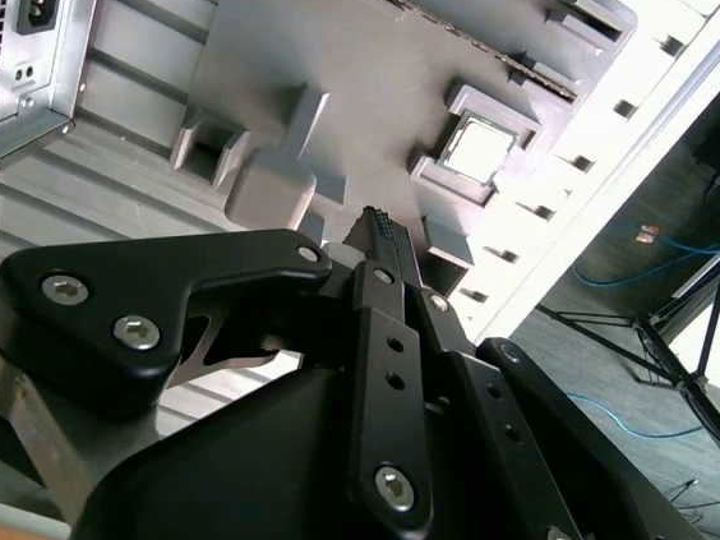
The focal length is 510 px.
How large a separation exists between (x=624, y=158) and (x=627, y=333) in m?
1.267

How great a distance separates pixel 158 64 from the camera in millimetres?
306

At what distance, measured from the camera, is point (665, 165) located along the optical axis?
3.986ft

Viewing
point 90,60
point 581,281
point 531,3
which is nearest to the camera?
point 531,3

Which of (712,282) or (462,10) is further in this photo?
(712,282)

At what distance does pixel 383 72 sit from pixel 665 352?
1.149m

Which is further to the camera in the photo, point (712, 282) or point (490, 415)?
point (712, 282)

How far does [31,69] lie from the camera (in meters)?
0.274

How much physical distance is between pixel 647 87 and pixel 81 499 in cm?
35.4

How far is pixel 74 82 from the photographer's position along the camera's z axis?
0.989ft

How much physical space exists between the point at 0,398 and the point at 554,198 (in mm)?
339

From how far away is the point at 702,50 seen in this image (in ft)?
0.986

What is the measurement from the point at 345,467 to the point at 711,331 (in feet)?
4.250

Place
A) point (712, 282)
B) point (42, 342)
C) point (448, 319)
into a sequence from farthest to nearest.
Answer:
point (712, 282) → point (448, 319) → point (42, 342)

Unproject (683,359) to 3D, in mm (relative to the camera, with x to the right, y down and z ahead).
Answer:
(836, 231, 1326)

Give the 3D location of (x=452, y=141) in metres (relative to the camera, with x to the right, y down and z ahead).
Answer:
(0.056, -0.078, 0.310)

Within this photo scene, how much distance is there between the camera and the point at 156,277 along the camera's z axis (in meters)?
0.086

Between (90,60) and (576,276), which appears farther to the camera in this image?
(576,276)

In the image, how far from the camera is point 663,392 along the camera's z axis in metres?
1.574

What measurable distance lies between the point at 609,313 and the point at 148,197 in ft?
4.580

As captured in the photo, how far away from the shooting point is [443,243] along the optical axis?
331 mm

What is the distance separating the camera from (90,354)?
6.7 centimetres

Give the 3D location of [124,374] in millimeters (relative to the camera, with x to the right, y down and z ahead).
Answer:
(-32, 14, 68)
